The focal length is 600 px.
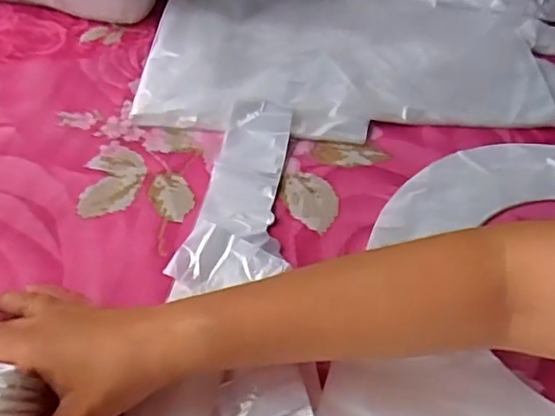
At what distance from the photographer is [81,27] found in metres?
0.64

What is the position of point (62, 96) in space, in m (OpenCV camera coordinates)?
(-0.204, -0.106, 0.567)

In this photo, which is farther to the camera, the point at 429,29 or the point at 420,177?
the point at 429,29

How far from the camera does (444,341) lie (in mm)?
342

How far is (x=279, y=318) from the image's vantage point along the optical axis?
34.6 cm

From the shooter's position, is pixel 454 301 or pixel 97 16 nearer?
pixel 454 301

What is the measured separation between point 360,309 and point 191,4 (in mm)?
428

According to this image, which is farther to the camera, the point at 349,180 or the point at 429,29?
the point at 429,29

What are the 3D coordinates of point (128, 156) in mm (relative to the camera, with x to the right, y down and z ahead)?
(-130, -45, 523)

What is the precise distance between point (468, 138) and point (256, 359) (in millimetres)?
314

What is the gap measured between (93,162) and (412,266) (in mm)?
303

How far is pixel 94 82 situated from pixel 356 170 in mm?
269

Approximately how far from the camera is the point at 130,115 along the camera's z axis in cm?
54.3

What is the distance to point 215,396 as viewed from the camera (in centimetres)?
38.7

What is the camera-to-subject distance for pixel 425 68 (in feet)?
1.93

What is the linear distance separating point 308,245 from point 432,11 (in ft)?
1.14

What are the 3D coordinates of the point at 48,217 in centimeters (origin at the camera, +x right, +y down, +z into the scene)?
(-18.1, 0.7, 47.6)

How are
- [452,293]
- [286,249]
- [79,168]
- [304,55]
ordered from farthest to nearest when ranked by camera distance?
[304,55]
[79,168]
[286,249]
[452,293]

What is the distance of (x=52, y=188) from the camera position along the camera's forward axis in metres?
0.49

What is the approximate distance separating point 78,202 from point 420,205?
278mm

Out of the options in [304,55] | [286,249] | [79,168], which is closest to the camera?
[286,249]

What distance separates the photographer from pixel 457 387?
389 mm

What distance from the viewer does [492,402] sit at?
0.38 metres
